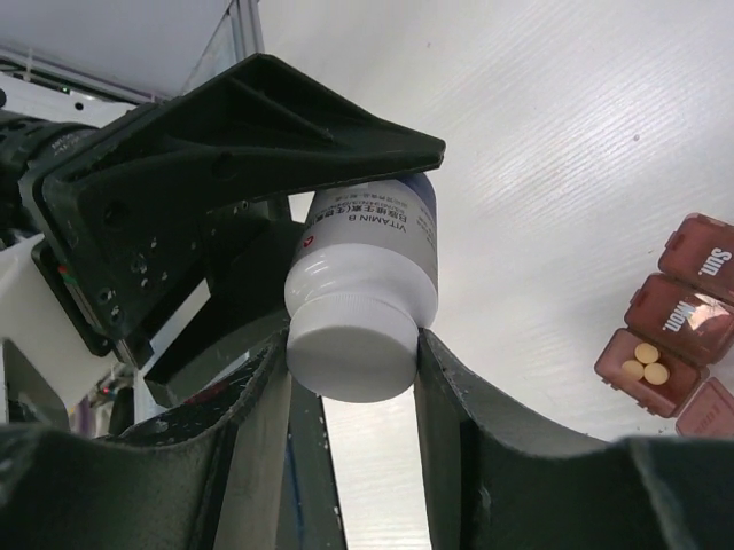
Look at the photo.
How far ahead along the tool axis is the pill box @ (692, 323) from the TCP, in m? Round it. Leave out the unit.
0.03
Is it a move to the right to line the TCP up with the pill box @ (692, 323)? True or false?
True.
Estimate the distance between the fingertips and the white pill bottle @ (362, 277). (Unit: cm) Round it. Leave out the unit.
3
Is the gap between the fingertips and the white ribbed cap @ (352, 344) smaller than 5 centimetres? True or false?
True.
